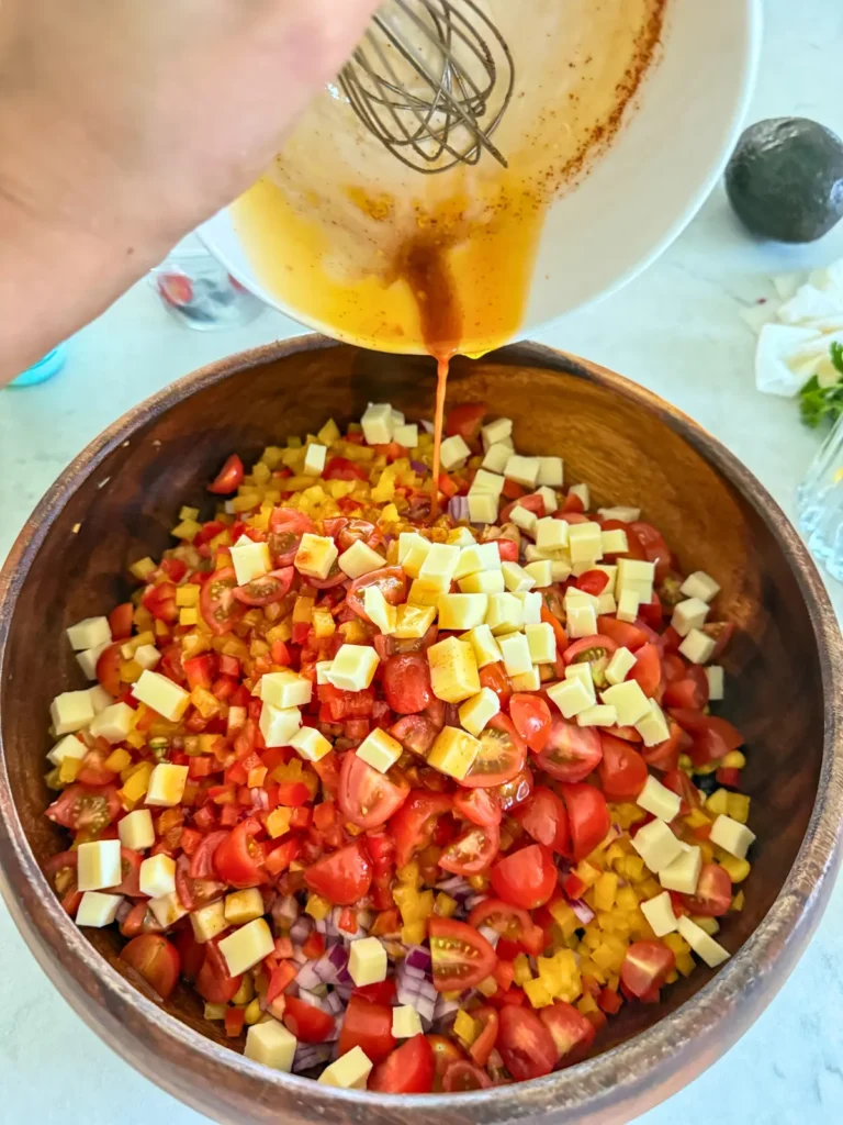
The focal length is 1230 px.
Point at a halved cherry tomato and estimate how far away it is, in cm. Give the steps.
Pixel: (368, 793)
Edges: (340, 766), (390, 815)
Span in pixels = sqrt((390 - 340)^2 + (815 - 766)^2) = 70 px
True span ≈ 2.6 cm
Distance from the camera = focal length * true span / span in pixels = 1230 * 2.6 / 70 = 45.7 cm
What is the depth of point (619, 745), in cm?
49.4
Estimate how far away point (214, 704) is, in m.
0.50
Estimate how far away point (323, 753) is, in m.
0.47
